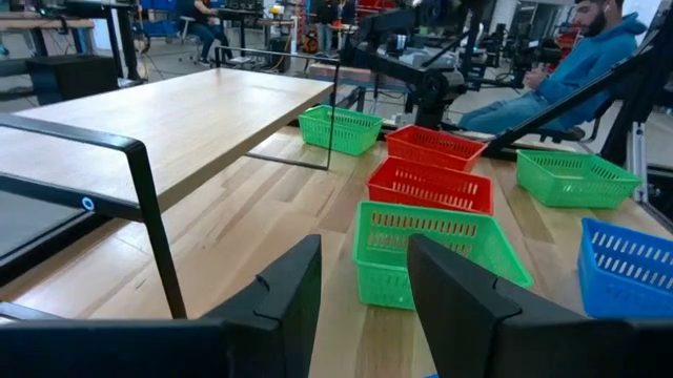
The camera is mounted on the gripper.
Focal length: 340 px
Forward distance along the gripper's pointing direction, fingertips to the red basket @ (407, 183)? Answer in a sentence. In the gripper's forward direction, the gap from the tips to the red basket @ (407, 183) measures 39.2 cm.
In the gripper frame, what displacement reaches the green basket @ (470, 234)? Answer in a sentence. In the end effector's own frame, reaching the green basket @ (470, 234) takes a move of 13.5 cm right, 11.7 cm down and 24.1 cm forward.
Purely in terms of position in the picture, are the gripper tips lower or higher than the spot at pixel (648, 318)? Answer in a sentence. The gripper tips are higher in the picture.
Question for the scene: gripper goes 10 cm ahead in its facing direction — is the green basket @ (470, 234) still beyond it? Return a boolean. True
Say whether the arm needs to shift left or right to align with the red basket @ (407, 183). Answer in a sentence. With the gripper as reference, the red basket @ (407, 183) sits to the right.
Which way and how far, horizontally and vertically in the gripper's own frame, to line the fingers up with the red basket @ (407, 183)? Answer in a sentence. In the end effector's frame, pointing the fingers straight at the red basket @ (407, 183) calls for a shift of 9.2 cm right and 10.8 cm down.
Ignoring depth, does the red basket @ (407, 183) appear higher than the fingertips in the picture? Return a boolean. True.
